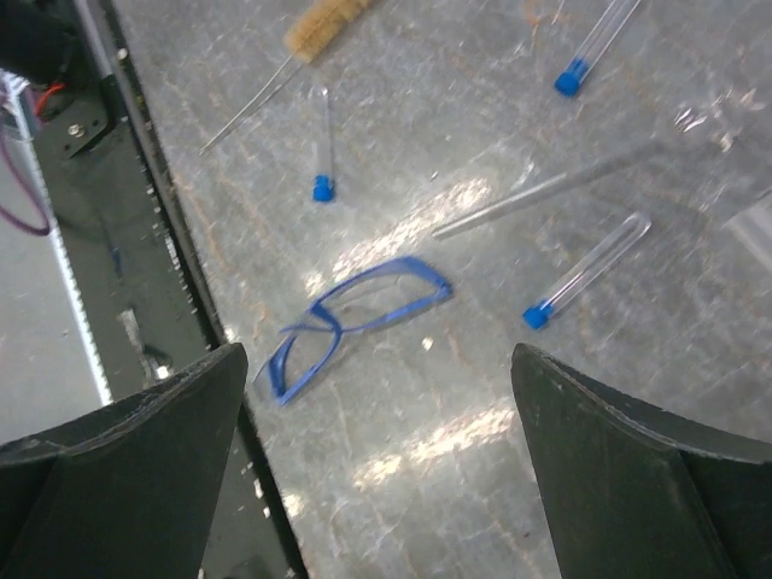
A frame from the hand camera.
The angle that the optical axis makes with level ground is 69°.
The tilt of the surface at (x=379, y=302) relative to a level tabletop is 1°.
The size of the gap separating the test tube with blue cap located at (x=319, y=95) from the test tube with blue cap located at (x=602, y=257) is 15 cm.
